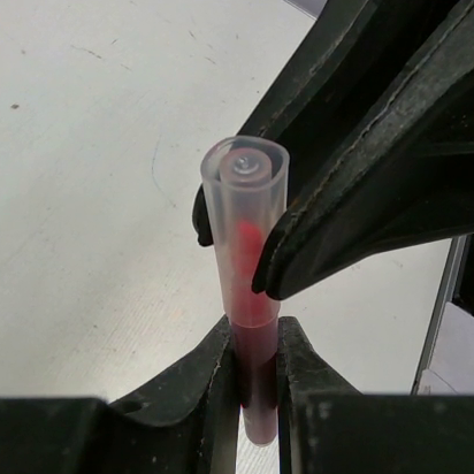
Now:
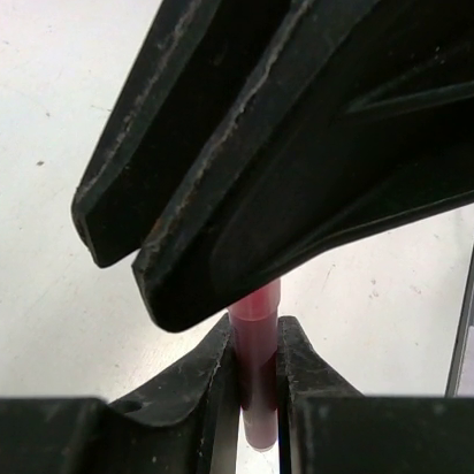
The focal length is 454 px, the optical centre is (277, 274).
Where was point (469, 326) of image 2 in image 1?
[446, 302]
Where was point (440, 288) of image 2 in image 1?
[420, 263]
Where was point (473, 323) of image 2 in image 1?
[449, 300]
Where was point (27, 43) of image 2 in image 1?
out of view
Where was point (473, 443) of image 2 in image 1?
on the gripper
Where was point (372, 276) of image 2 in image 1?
hidden
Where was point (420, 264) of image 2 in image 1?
hidden
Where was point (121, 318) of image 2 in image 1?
[100, 277]
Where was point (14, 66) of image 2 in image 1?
out of view
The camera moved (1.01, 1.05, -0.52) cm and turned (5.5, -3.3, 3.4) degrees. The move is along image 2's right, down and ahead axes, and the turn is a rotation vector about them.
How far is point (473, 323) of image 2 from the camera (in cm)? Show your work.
Match in image 1: (449, 300)
Lens distortion: small
With the camera's turn undone = (449, 300) rotated by (-5.5, 3.3, -3.4) degrees = (484, 334)
Parallax in x = 484 - 473 = 11 px
Pixels from centre = 484 - 277 = 207 px
Depth = (focal length * move right - pixels from centre * move ahead) / parallax = (454 * 1.01 - 207 * (-0.52)) / 11 = (458.54 - (-107.64)) / 11 = 566.18 / 11 = 51.5 cm
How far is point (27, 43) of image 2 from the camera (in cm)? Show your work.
Match in image 1: out of view, so can't triangulate
Depth ≈ 55.1 cm
